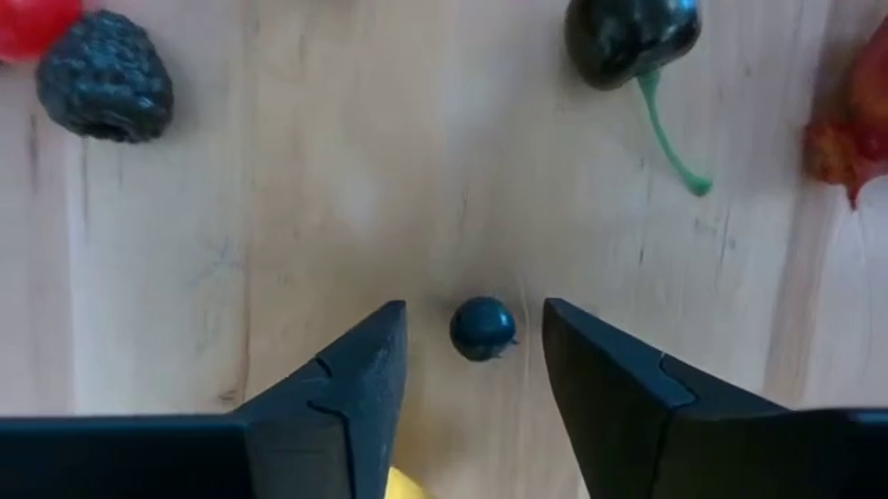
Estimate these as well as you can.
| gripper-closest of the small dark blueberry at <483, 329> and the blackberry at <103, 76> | the small dark blueberry |
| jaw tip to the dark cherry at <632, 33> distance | 3in |
